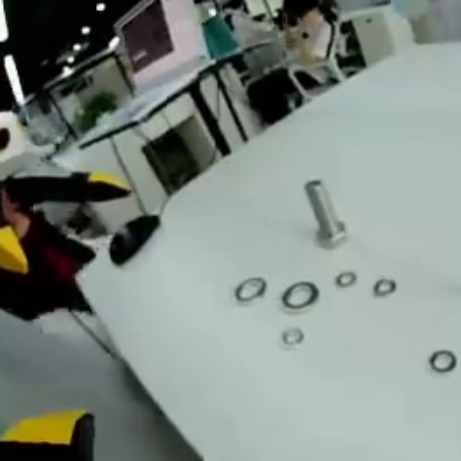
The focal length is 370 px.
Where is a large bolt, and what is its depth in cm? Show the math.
Pixel: (332, 230)
Endpoints: (319, 181), (334, 246)
Size in pixels = sqrt((334 - 319)**2 + (246 - 181)**2) = 67 px
Physical size ~ 6.6 cm
Distance = focal length * physical size / size in pixels = 370 * 6.6 / 67 = 36.4 cm
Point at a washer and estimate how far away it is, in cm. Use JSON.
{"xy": [302, 293], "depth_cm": 32.6}
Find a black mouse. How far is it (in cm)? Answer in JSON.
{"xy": [130, 239], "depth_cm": 53.4}
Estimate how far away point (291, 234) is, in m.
0.406
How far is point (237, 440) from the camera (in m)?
0.233
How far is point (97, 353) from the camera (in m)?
0.353
